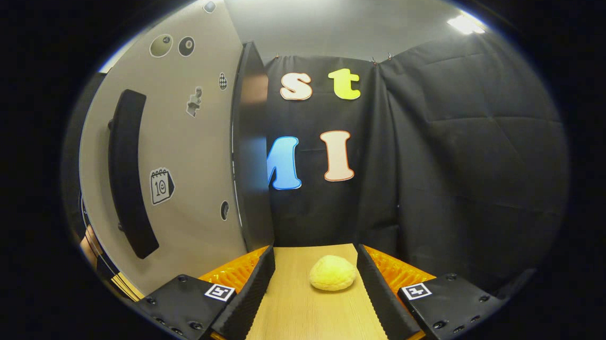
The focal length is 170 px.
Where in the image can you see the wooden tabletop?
[303,323]

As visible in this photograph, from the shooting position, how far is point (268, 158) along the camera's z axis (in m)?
0.799

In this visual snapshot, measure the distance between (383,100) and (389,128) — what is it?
20.4 centimetres

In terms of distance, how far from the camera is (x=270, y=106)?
82.5cm

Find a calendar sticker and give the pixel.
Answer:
(161,185)

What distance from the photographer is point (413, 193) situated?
0.705m

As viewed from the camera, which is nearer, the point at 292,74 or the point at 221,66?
the point at 221,66

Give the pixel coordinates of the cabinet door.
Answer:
[187,159]

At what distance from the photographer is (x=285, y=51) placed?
89.8 cm

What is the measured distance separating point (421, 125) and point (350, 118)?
0.377m

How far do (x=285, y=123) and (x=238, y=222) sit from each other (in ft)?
2.046

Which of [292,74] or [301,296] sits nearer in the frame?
[301,296]

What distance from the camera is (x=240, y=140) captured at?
0.357m

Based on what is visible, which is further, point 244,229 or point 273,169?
point 273,169

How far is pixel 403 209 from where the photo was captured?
0.748 meters

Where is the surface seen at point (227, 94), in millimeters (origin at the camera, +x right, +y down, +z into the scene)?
(-168, -191, 315)

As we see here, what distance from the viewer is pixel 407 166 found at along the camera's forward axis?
0.727 metres

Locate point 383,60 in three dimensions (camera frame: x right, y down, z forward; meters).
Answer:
(0.549, -0.909, 0.877)

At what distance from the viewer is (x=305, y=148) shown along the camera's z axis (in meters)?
0.827

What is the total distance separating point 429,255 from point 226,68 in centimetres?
114.5
